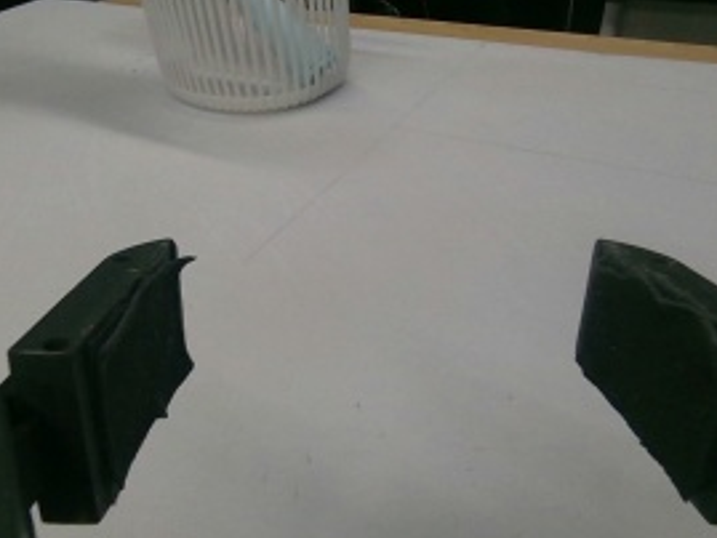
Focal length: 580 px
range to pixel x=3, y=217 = 27 centimeters
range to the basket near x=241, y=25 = 30 centimeters
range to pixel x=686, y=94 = 33 centimeters
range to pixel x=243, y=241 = 24 centimeters
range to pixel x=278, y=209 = 26 centimeters
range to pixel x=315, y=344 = 19 centimeters
